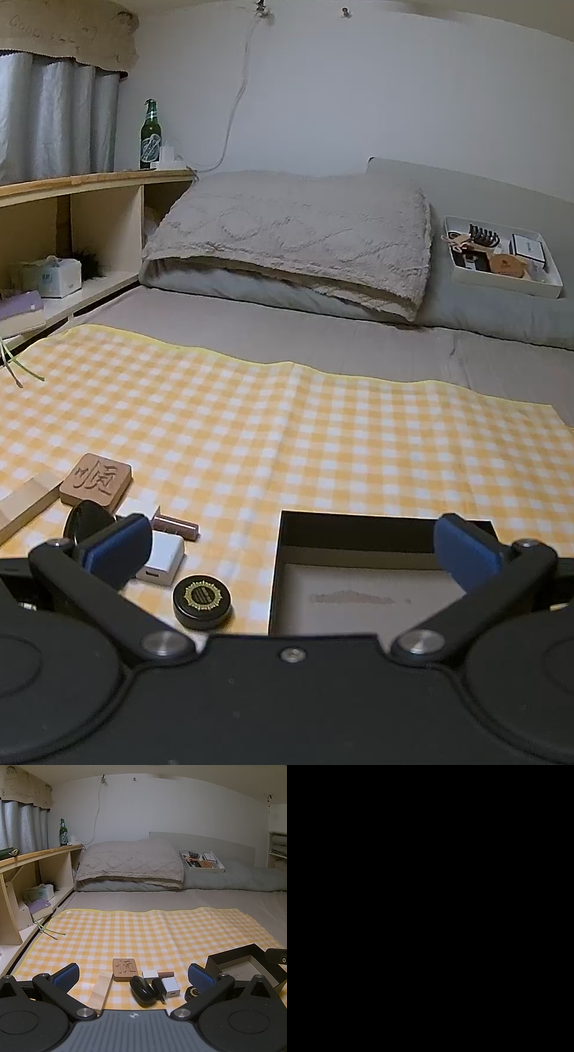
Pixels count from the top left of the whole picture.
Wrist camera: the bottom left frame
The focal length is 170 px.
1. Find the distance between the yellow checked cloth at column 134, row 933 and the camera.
Its depth is about 64.4 cm.
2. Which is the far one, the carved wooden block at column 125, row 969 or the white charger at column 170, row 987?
The carved wooden block is the farther one.
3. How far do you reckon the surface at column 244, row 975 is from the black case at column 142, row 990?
Around 32.8 cm, point to point.
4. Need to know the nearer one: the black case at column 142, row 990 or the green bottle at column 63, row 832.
The black case is the nearer one.
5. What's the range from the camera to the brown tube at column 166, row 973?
42.1 cm or so.
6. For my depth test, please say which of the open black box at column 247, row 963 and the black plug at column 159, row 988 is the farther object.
the open black box
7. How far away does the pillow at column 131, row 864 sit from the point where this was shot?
It's about 105.6 cm away.
